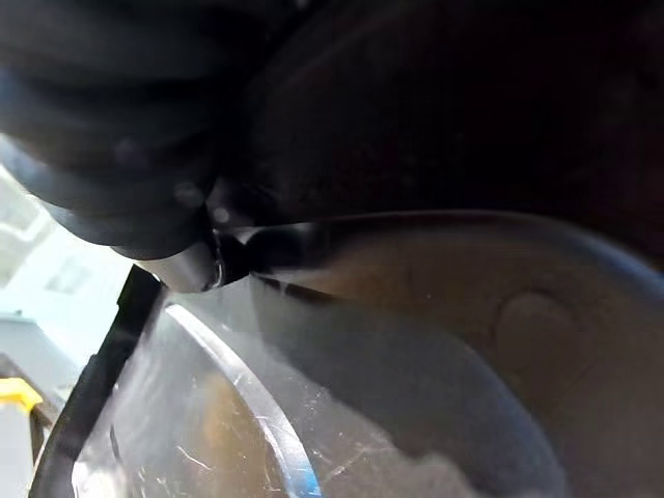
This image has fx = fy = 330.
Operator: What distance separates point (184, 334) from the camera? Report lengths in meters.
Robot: About 0.137 m from the camera.
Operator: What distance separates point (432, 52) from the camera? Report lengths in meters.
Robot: About 0.075 m from the camera.
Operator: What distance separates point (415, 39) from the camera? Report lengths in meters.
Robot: About 0.074 m from the camera.
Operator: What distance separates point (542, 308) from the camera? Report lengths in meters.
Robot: About 0.064 m from the camera.
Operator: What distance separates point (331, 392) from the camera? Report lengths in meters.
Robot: About 0.085 m from the camera.
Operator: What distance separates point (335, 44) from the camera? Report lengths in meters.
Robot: About 0.073 m from the camera.
